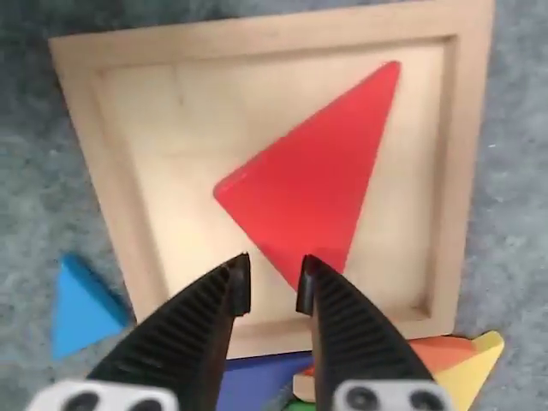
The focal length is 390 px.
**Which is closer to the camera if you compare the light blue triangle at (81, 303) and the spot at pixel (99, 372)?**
the spot at pixel (99, 372)

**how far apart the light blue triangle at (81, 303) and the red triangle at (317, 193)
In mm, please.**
about 92mm

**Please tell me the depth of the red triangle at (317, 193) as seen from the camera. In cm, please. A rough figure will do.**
about 13cm

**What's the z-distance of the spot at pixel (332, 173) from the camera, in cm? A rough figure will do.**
about 13cm

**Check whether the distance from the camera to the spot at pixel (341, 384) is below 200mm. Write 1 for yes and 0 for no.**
1

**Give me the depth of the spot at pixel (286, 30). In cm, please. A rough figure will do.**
about 11cm

